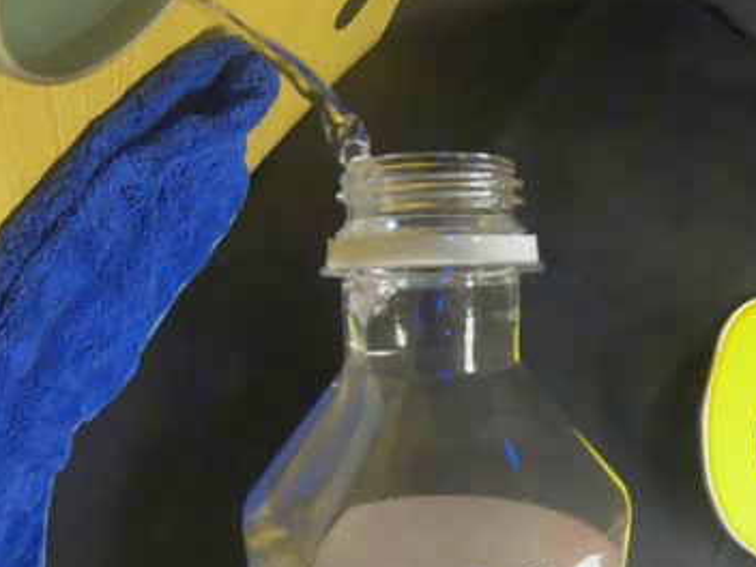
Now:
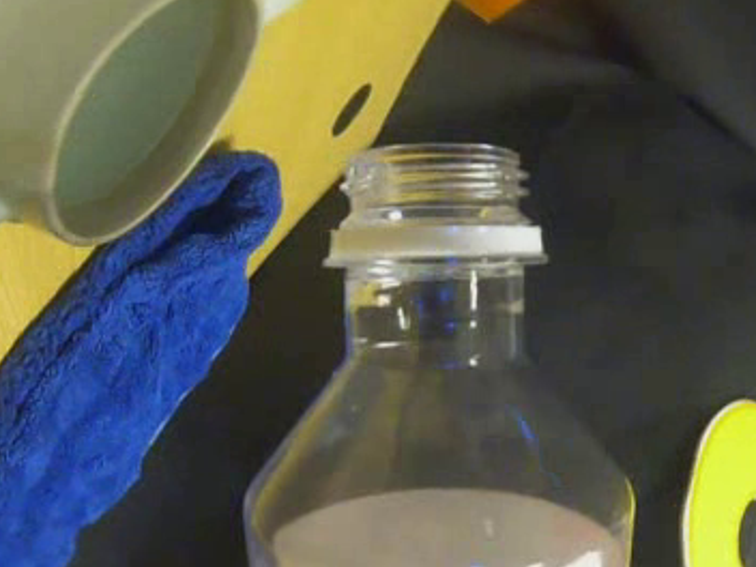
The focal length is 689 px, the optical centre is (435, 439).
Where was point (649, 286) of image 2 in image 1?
[667, 179]
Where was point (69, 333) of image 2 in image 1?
[54, 218]
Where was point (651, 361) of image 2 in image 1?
[669, 256]
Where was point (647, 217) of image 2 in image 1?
[665, 110]
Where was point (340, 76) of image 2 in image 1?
out of view
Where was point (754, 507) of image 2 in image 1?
out of view
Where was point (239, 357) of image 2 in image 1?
[242, 251]
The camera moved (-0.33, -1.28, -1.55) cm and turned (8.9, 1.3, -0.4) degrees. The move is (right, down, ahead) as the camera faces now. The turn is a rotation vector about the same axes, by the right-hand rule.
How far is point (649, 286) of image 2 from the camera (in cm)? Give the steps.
In image 1: (667, 179)
Lens distortion: too large to triangulate
Estimated depth ≈ 64.3 cm
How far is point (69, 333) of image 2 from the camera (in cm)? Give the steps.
In image 1: (54, 218)
Lens distortion: too large to triangulate
Estimated depth ≈ 24.8 cm
